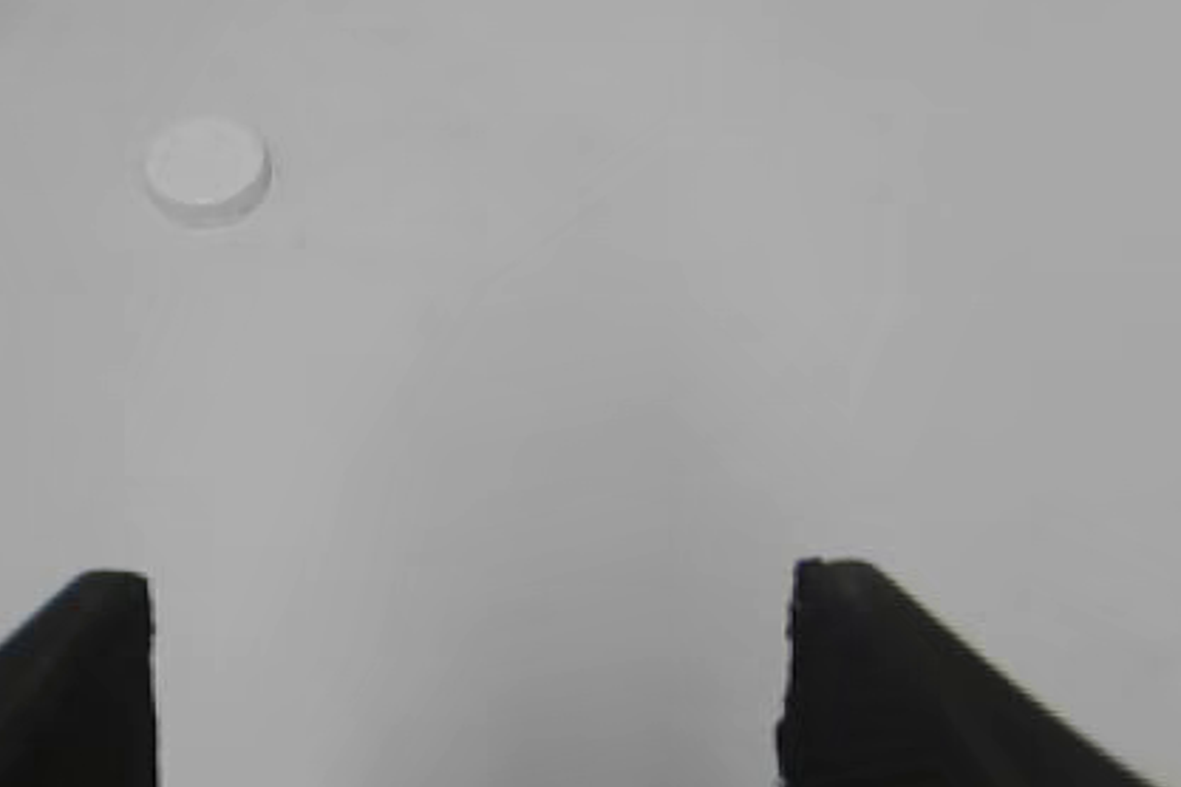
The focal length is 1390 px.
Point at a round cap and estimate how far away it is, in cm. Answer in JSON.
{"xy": [208, 162], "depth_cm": 45.2}
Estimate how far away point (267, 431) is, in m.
0.397
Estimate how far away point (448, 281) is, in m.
0.430
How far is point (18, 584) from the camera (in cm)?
36.8
